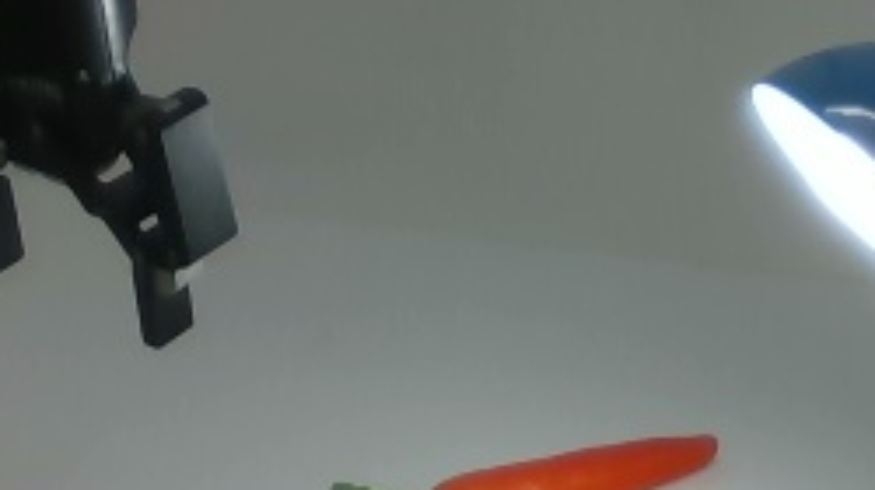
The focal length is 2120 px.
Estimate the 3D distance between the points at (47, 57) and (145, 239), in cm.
7.6
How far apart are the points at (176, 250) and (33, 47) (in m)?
0.09
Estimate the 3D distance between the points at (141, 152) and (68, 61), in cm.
4.0
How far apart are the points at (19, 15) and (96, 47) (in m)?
0.03
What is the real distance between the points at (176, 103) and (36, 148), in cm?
6.0
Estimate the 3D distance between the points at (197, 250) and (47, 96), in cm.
7.7
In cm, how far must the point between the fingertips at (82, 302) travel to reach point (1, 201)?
5.3
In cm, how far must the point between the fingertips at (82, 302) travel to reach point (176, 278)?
6.1
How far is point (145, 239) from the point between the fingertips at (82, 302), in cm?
7.4
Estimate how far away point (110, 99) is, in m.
0.75
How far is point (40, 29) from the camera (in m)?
0.72
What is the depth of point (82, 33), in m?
0.73
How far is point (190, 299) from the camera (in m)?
0.79
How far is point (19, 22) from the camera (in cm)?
71.9
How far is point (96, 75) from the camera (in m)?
0.74
